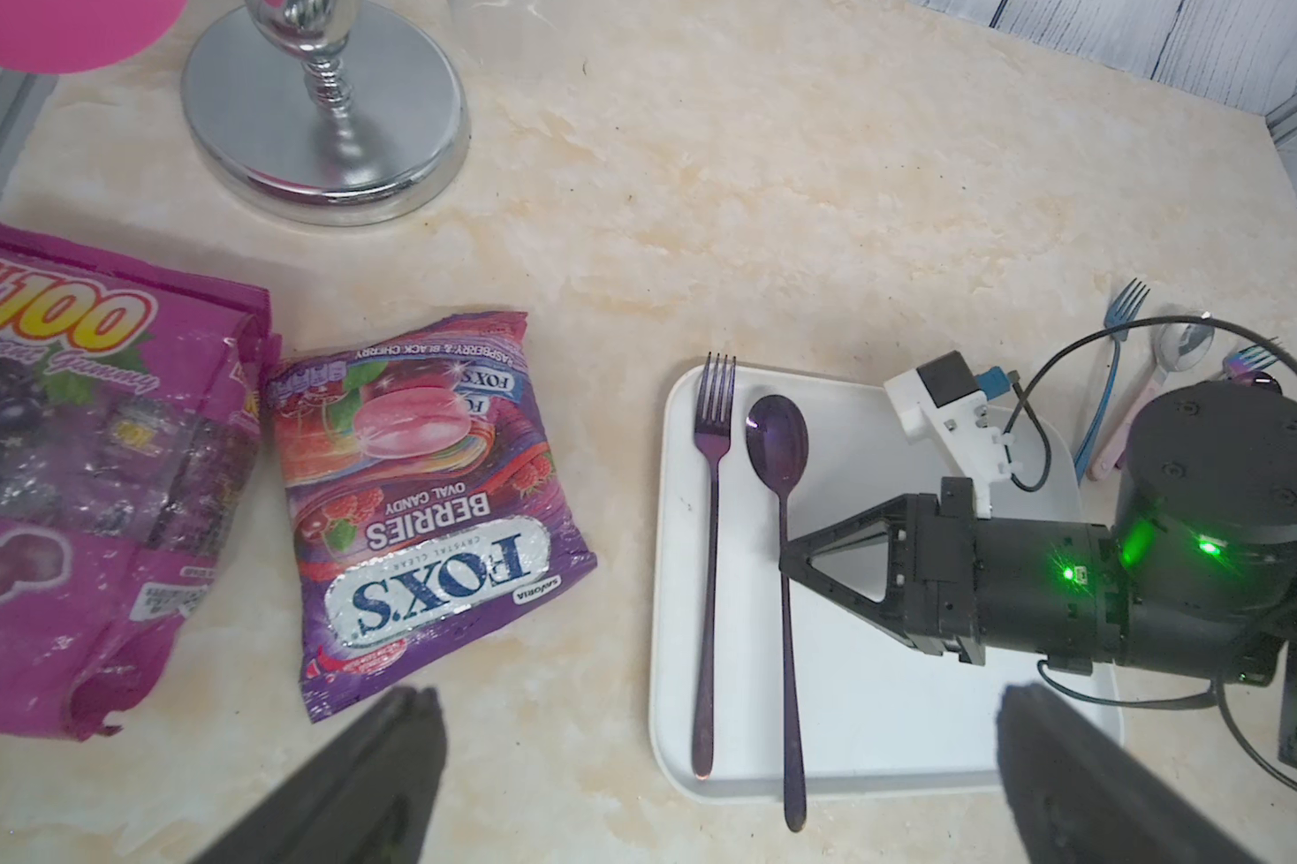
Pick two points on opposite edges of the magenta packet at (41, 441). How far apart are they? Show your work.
Real span ≈ 17.8 cm
Edge pixels: (10, 733), (63, 239)
Span in pixels = √((63 − 10)² + (733 − 239)²) = 497 px
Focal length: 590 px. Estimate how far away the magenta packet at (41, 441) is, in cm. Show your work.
Distance = focal length × real span / span in pixels = 590 × 17.8 / 497 = 21.1 cm
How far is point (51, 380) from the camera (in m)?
0.224
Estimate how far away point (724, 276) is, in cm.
40.7
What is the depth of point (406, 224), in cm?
35.4
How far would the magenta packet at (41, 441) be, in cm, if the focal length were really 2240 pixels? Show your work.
Distance = focal length × real span / span in pixels = 2240 × 17.8 / 497 = 80.2 cm
